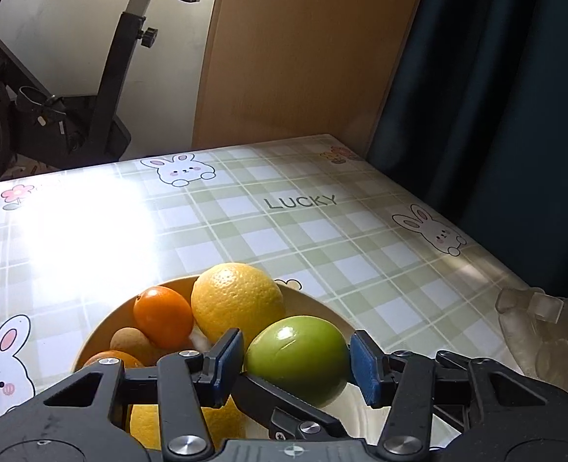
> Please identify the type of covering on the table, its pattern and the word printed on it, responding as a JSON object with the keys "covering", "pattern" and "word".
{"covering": "tablecloth", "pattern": "checked with cartoon rabbits", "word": "LUCKY"}
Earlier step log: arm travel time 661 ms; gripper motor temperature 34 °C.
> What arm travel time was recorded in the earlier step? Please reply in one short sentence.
The recorded arm travel time was 661 ms.
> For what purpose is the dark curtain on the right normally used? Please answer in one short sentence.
It is normally used to block light or provide privacy.
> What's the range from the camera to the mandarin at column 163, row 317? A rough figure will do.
0.21 m
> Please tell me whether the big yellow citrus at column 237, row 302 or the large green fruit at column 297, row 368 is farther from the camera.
the big yellow citrus
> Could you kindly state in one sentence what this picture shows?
The picture shows a black gripper at a round green fruit, with yellow, orange and brown fruits in a pale round dish on a table.
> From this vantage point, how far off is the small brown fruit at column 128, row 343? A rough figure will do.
0.19 m
